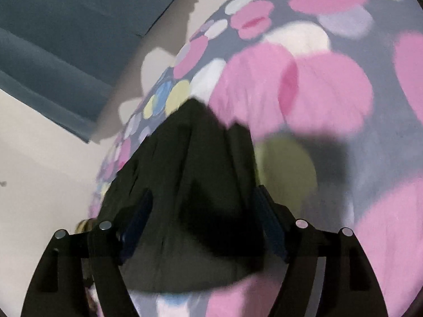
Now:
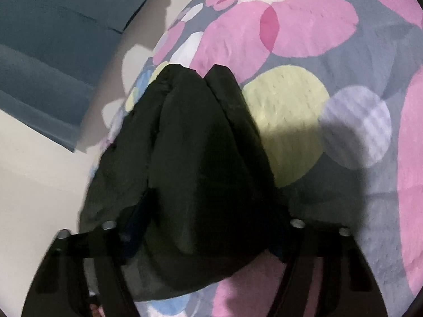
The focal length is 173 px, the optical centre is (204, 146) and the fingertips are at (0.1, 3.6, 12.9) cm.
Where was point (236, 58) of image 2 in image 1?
[254, 112]
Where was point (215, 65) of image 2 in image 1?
[235, 122]
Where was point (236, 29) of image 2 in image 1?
[259, 78]
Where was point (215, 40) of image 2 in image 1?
[237, 84]
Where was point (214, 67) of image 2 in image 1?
[236, 128]
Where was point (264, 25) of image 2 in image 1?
[286, 86]
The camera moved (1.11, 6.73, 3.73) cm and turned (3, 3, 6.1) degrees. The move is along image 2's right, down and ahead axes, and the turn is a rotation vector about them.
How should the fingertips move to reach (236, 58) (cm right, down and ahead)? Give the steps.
Same point in image 1: (254, 112)
Lens distortion: too large to triangulate
Depth by eye ≈ 18.0 cm
Right of the camera ≈ 3.8 cm
Down from the camera ≈ -10.3 cm
Offset = (right, down, depth) - fingertips = (3.8, -10.3, 18.0) - (0.1, 3.6, 12.9) = (3.7, -13.9, 5.1) cm
Between the fingers? no
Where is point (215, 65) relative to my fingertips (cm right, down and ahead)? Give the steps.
Same point in image 1: (235, 122)
Lens distortion: too large to triangulate
Depth by eye ≈ 17.5 cm
Right of the camera ≈ 1.3 cm
Down from the camera ≈ -9.0 cm
Offset = (right, down, depth) - fingertips = (1.3, -9.0, 17.5) - (0.1, 3.6, 12.9) = (1.2, -12.6, 4.6) cm
Between the fingers? no
